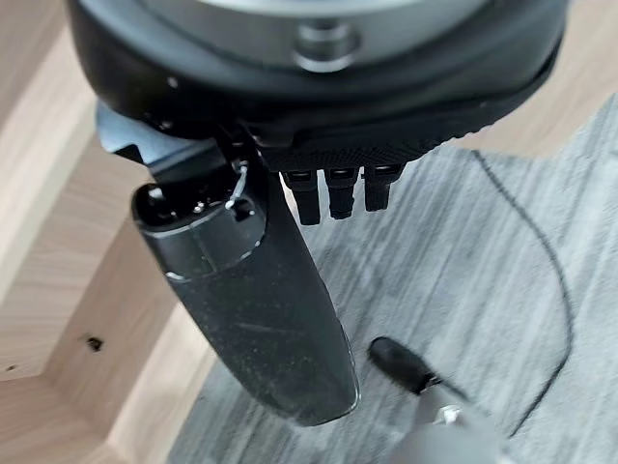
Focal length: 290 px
Question: Checking: how far is the surface at (511, 255) from my camera right now?
(a) 14.5 cm
(b) 28.4 cm
(c) 55.9 cm
Answer: c

Question: Can you tell how far the surface at (565, 337) is from the camera?
(a) 111.2 cm
(b) 51.5 cm
Answer: b

Question: Range to the surface at (268, 304)?
(a) 19.6 cm
(b) 12.5 cm
(c) 8.0 cm
Answer: c

Question: Find the depth of the surface at (353, 265).
(a) 38.0 cm
(b) 62.5 cm
(c) 102.9 cm
Answer: b

Question: whats closer to the camera the surface at (595, 136) or the surface at (329, 318)
(a) the surface at (329, 318)
(b) the surface at (595, 136)
Answer: a

Question: i need the depth for the surface at (359, 351)
(a) 58.9 cm
(b) 88.0 cm
Answer: a

Question: In three-dimensional space, how far apart are the surface at (565, 337) and the surface at (353, 265)?
(a) 86.3 cm
(b) 39.1 cm
(c) 128.1 cm
(d) 58.1 cm
Answer: b

